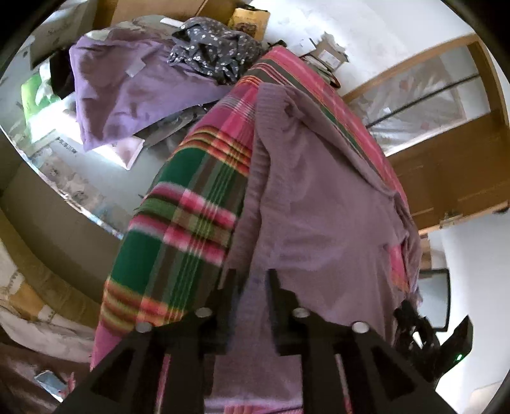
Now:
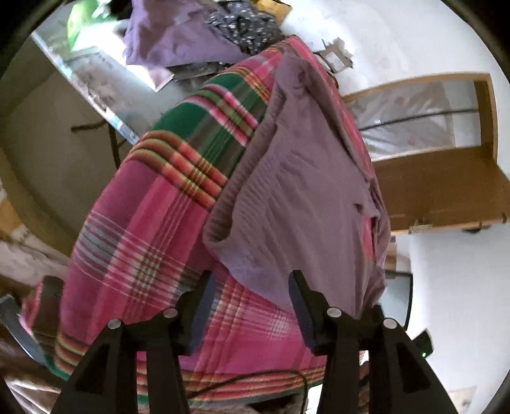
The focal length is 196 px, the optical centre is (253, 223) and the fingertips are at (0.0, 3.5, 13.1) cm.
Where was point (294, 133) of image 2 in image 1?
[287, 208]
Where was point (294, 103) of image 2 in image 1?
[285, 158]
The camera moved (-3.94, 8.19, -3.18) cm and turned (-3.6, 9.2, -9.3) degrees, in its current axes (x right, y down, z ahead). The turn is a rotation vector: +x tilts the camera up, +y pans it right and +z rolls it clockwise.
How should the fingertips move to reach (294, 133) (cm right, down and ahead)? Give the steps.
Same point in image 1: (287, 208)
Lens distortion: too large to triangulate
Depth by eye ~ 19.7 cm
Right of the camera ~ 4.6 cm
Down from the camera ~ -10.1 cm
From the fingertips = (right, down, depth) - fingertips = (4.6, -10.1, 19.7) - (0.0, 3.5, 13.1) = (4.6, -13.6, 6.6) cm
Between the fingers? no
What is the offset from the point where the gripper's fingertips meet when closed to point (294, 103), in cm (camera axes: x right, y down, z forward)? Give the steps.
Same point in image 1: (285, 158)
Lens distortion: too large to triangulate
Depth by eye ~ 20.1 cm
Right of the camera ~ 5.0 cm
Down from the camera ~ -14.6 cm
From the fingertips = (right, down, depth) - fingertips = (5.0, -14.6, 20.1) - (0.0, 3.5, 13.1) = (5.0, -18.1, 7.0) cm
Between the fingers? no
